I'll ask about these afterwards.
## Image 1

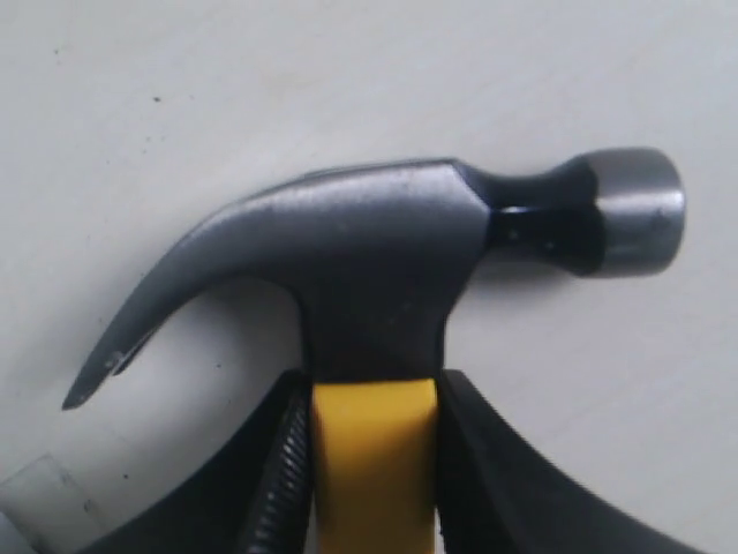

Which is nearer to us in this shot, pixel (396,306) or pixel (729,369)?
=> pixel (396,306)
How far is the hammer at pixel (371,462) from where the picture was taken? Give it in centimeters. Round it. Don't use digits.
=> ten centimetres
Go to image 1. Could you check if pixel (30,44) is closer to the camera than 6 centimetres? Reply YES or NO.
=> NO
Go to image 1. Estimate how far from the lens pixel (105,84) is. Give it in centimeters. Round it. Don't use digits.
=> eleven centimetres
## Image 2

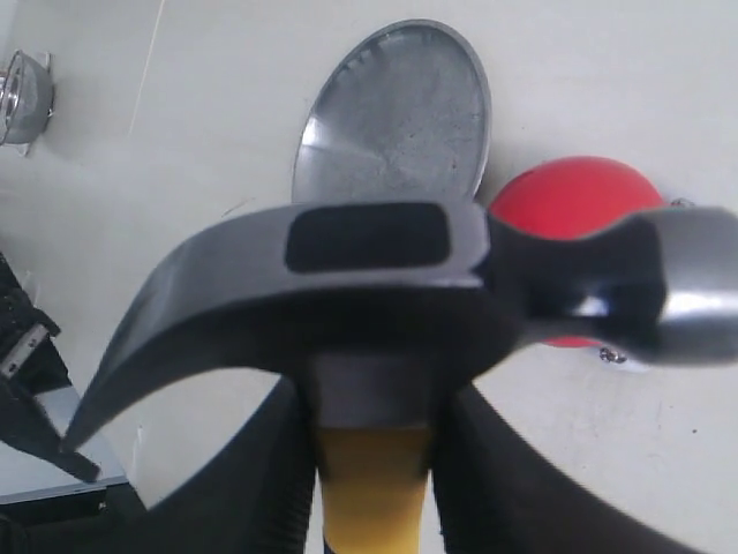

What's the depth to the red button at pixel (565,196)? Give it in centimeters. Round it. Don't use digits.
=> twenty-five centimetres
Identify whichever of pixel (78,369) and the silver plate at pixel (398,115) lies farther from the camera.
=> pixel (78,369)
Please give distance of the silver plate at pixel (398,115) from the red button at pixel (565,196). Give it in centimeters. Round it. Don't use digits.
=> twenty centimetres
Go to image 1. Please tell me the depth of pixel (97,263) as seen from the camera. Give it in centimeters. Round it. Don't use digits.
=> twelve centimetres
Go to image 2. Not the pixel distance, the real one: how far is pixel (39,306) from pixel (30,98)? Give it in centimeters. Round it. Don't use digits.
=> forty-seven centimetres
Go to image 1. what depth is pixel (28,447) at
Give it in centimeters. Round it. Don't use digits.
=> thirteen centimetres
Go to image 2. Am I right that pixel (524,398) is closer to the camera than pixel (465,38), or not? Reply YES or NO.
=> YES
